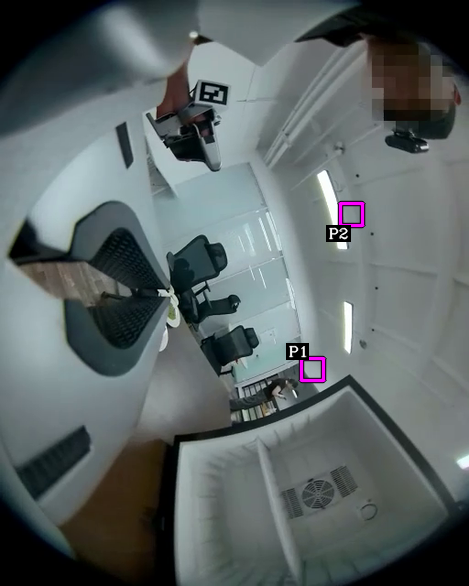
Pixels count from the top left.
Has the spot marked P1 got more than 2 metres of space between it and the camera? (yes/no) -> yes
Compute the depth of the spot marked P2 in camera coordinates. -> 1.95 metres
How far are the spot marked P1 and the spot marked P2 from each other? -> 3.97 metres
